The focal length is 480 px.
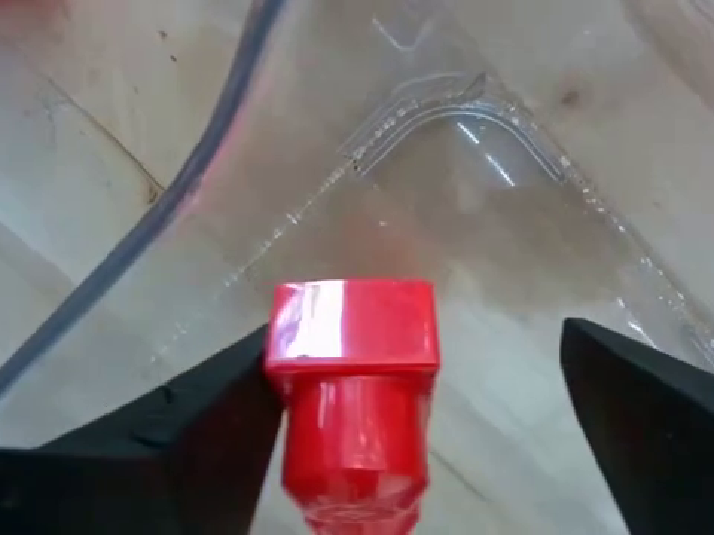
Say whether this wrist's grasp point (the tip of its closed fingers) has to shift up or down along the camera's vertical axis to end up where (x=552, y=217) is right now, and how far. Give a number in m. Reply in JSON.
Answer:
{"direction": "up", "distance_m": 0.032}

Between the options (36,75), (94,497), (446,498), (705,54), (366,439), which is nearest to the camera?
(94,497)

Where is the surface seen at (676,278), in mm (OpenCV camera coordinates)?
(92, 3, 133)

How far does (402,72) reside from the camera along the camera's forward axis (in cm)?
12.6

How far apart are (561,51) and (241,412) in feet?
0.367

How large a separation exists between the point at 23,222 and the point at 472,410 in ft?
0.493

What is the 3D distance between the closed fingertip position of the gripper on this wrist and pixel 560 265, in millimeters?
52

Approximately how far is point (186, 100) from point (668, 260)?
0.465 ft

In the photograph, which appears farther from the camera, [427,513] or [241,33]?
[427,513]

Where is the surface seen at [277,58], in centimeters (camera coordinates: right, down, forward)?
(-2.1, -5.5, 12.9)

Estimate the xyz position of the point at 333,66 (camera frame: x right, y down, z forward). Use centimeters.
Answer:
(-0.6, -5.3, 12.8)

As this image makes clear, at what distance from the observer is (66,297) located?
0.160m

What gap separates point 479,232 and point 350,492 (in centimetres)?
8.1

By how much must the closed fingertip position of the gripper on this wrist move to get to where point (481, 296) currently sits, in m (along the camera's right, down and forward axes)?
(0.018, -0.010, 0.034)

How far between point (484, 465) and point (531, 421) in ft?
0.075

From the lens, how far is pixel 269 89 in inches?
5.19

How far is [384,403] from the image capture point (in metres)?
0.083

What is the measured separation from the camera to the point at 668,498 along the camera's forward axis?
71mm

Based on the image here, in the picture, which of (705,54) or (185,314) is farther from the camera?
(185,314)

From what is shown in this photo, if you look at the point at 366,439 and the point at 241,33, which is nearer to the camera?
the point at 366,439

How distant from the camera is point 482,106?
12.5 cm

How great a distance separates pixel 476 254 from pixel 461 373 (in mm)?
39

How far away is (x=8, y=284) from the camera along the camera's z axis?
0.162 metres

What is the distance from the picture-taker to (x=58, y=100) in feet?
0.461

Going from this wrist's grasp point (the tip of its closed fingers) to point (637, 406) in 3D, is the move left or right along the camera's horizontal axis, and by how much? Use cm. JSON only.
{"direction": "right", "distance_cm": 2.8}

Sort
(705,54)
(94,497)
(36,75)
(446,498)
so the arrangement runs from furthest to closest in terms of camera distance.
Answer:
(446,498)
(36,75)
(705,54)
(94,497)

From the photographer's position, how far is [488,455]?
0.159 metres
